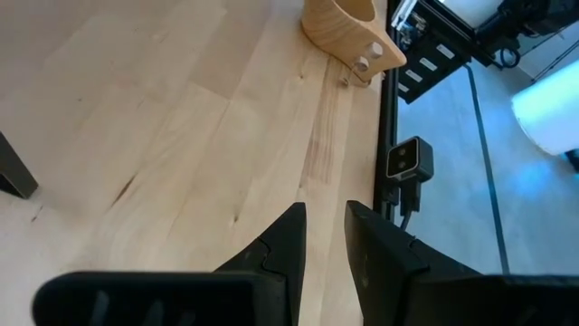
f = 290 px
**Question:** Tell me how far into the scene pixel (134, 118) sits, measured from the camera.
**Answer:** The range from the camera to pixel (134, 118) is 0.24 meters.

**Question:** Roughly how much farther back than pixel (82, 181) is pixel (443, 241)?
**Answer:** The front-to-back separation from pixel (82, 181) back to pixel (443, 241) is 1.37 meters.

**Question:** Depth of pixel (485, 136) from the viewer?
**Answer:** The range from the camera to pixel (485, 136) is 2.32 meters.

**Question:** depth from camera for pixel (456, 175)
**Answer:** From where the picture was taken, pixel (456, 175) is about 1.90 meters away.

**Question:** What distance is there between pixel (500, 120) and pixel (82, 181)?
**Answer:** A straight line from pixel (500, 120) to pixel (82, 181) would be 3.14 meters long.

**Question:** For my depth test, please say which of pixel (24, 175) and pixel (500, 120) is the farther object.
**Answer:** Comparing how far pixel (24, 175) and pixel (500, 120) are from the camera, the farther is pixel (500, 120).

